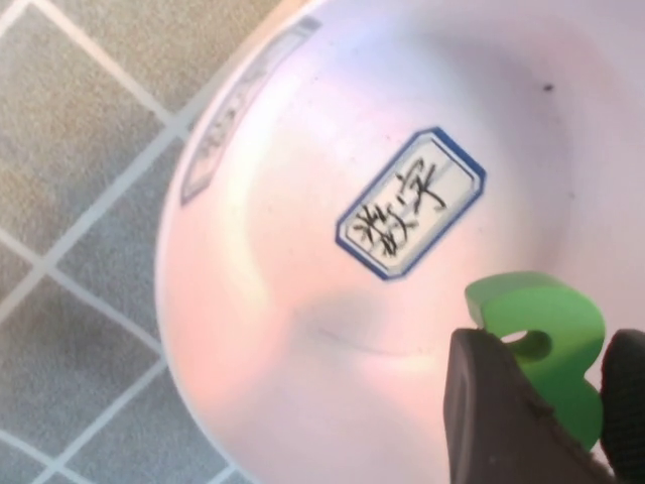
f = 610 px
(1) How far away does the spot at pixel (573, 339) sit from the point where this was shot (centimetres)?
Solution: Around 11.8 centimetres
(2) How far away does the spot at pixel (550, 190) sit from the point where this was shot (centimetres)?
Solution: Around 17.5 centimetres
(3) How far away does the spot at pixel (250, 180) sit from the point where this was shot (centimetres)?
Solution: Around 16.5 centimetres
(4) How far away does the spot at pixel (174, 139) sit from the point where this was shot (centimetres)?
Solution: Around 16.0 centimetres
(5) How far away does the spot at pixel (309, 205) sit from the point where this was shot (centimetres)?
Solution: Around 17.1 centimetres
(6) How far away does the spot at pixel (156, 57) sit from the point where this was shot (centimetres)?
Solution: Around 15.2 centimetres
